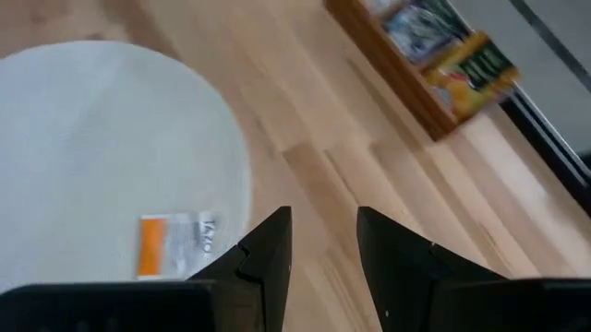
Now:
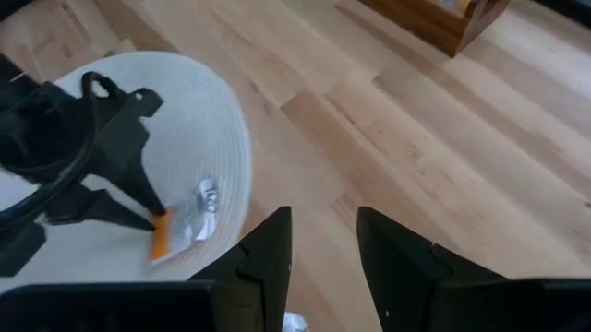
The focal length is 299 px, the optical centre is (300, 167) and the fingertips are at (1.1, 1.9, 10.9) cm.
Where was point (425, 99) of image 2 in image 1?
[407, 175]
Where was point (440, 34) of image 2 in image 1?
[431, 123]
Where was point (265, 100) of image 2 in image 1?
[268, 140]
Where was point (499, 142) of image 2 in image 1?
[454, 226]
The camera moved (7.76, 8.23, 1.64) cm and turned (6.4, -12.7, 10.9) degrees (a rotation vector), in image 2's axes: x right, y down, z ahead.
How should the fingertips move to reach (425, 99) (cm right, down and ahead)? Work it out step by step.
Same point in image 1: (407, 175)
Lens distortion: small
With the camera's turn undone = (407, 175) rotated by (-6.4, 12.7, -10.9) degrees = (493, 182)
Parallax in y = 182 − 99 = 83 px
Pixels from centre = 182 − 167 = 15 px
Depth = (focal length × move down − pixels from centre × move ahead) / parallax = (299 × 8.23 − 15 × 1.64) / 83 = (2460.77 − 24.6) / 83 = 2436.17 / 83 = 29.4 cm
Right of the camera = (x − centre x) × depth / focal length = (425 − 300) × 29.4 / 299 = 12.3 cm
Down from the camera = (y − centre y) × depth / focal length = (99 − 167) × 29.4 / 299 = -6.7 cm
From the fingertips = (right, down, depth) − fingertips = (12.3, -6.7, 29.4) − (1.1, 1.9, 10.9) = (11.2, -8.6, 18.5) cm
Would the fingertips close on that exact spot? no
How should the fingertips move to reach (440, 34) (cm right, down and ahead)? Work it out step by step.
Same point in image 1: (431, 123)
Lens distortion: small
With the camera's turn undone = (431, 123) rotated by (-6.4, 12.7, -10.9) degrees = (507, 120)
Parallax in y = 120 − 34 = 86 px
Pixels from centre = 120 − 167 = -47 px
Depth = (focal length × move down − pixels from centre × move ahead) / parallax = (299 × 8.23 − (-47) × 1.64) / 86 = (2460.77 − (-77.08)) / 86 = 2537.85 / 86 = 29.5 cm
Right of the camera ≈ 13.9 cm
Down from the camera ≈ -13.3 cm
From the fingertips = (right, down, depth) − fingertips = (13.9, -13.3, 29.5) − (1.1, 1.9, 10.9) = (12.8, -15.2, 18.6) cm
Would the fingertips close on that exact spot? no
